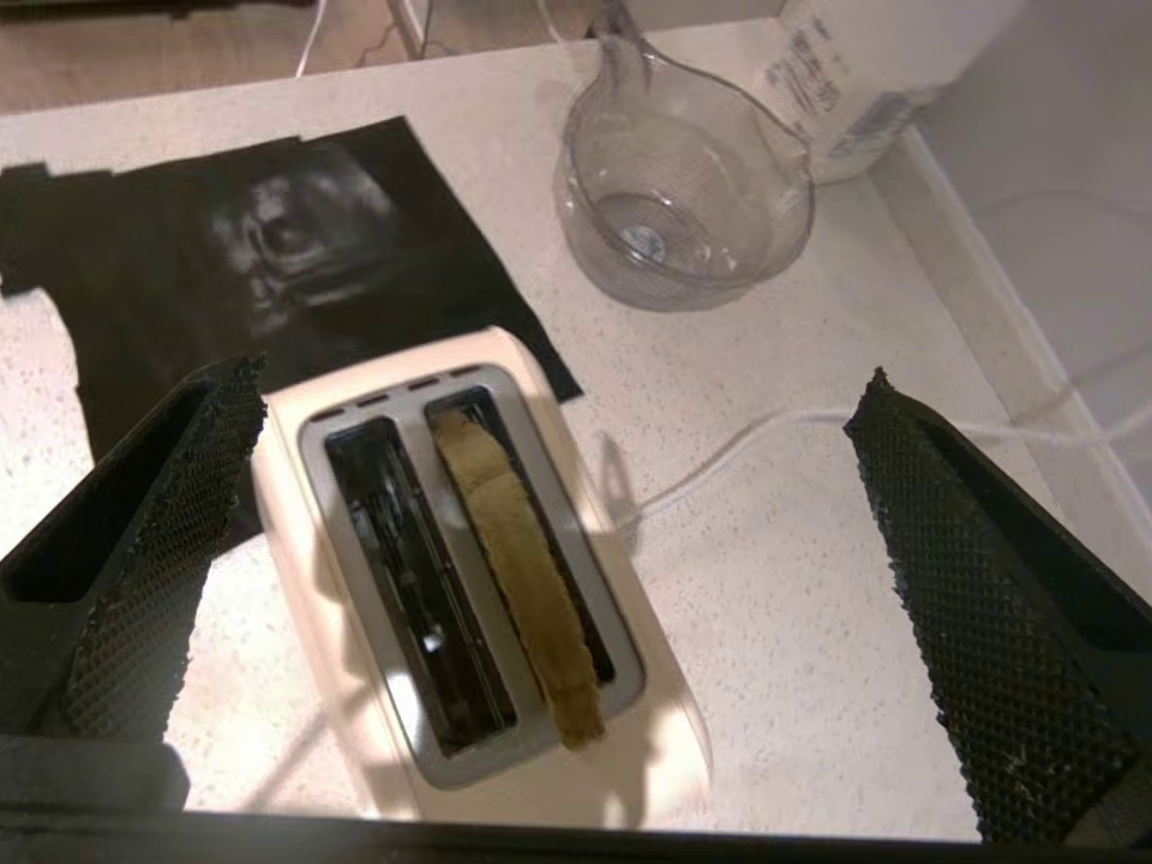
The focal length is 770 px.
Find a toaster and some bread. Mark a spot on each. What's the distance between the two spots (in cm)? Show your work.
Toaster: at (483, 671), depth ≈ 25.7 cm
Bread: at (515, 565), depth ≈ 23.7 cm
Offset across the image ≈ 4.0 cm
Depth offset = 25.7 − 23.7 = 2.0 cm
Distance = √(offset across the image² + depth offset²) = √(4.0² + 2.0²) = 4.5 cm
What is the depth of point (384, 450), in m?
0.28
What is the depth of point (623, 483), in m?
0.52
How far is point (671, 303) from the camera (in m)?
0.55
